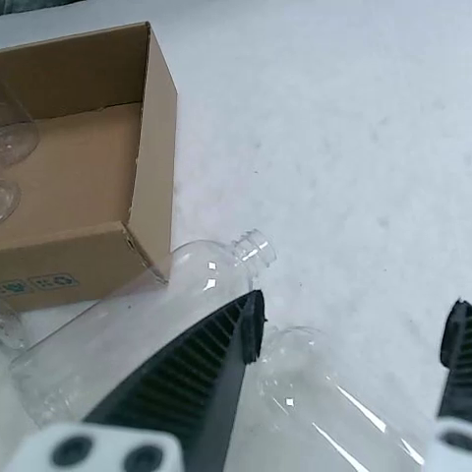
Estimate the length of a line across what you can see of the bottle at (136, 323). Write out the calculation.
Physical size ≈ 13.6 cm
Endpoints: (25, 406), (260, 233)
Apparent size = √((260 - 25)² + (406 - 233)²) = 292 px
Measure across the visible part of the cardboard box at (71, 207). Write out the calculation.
Physical size ≈ 15.5 cm
Endpoints: (67, 302), (80, 34)
Apparent size = √((80 - 67)² + (302 - 34)²) = 268 px
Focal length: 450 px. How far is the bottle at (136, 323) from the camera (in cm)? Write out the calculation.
Distance = focal length · physical size / apparent size = 450 · 13.6 / 292 = 21.0 cm
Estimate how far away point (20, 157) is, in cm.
28.5
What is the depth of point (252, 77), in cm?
30.5
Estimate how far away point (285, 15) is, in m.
0.341
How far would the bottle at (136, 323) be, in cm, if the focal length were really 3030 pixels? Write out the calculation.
Distance = focal length · physical size / apparent size = 3030 · 13.6 / 292 = 141.1 cm
